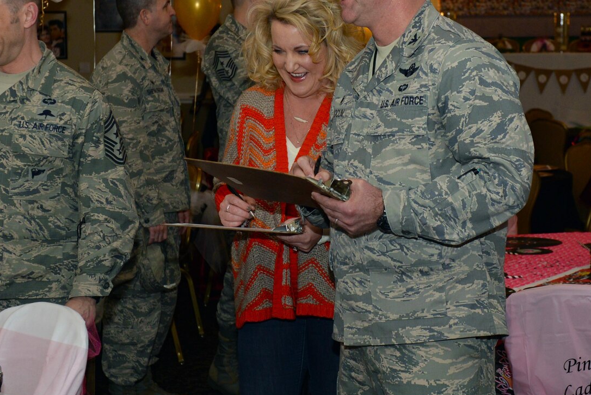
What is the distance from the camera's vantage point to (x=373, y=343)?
2089mm

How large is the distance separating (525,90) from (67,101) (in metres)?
7.04

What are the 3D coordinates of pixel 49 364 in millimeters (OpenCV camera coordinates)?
(-564, 384, 2346)

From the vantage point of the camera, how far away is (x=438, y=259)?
204 cm

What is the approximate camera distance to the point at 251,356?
9.37ft

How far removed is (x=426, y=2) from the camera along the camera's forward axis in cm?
216

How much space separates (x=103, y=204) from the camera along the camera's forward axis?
2875mm

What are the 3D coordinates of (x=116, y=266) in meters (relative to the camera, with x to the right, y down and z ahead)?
(-0.50, 0.19, 2.87)

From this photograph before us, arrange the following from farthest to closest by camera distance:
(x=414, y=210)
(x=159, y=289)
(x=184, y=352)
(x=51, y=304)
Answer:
(x=184, y=352)
(x=159, y=289)
(x=51, y=304)
(x=414, y=210)

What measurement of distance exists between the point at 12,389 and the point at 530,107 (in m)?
7.53

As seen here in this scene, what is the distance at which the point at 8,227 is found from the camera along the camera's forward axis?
2844 mm

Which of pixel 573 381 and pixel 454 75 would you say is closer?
pixel 454 75

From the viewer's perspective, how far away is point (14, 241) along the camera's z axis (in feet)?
9.36

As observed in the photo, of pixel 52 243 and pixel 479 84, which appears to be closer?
pixel 479 84

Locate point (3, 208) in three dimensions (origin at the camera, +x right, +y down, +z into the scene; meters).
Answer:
(-0.80, 0.03, 2.84)

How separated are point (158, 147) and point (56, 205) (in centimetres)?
174

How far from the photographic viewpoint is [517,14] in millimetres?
12436

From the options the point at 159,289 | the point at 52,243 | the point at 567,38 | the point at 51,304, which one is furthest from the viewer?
the point at 567,38

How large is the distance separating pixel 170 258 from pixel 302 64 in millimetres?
2179

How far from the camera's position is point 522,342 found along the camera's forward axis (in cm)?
245

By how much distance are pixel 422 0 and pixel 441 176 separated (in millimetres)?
397

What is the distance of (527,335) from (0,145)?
1.50 m

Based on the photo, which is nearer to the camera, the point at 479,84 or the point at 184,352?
the point at 479,84
